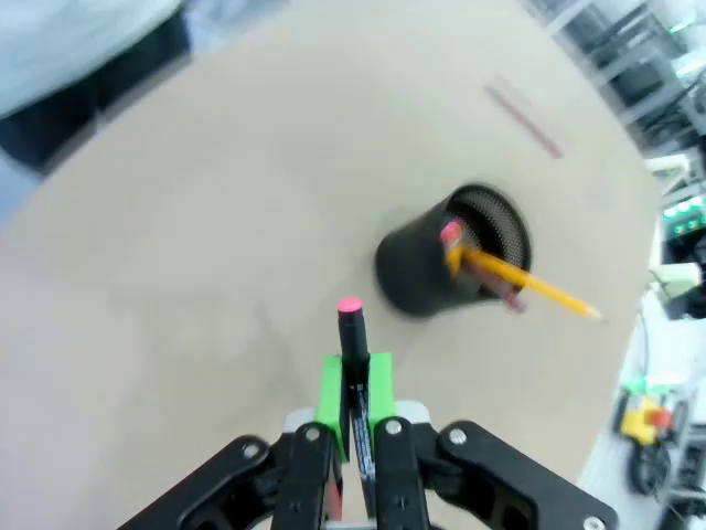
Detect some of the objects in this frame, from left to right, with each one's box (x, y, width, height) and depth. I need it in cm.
black mesh pencil cup: [375, 184, 156, 133], 28.9 cm
yellow pencil: [440, 221, 26, 57], 23.9 cm
yellow pencil: [462, 245, 141, 75], 26.1 cm

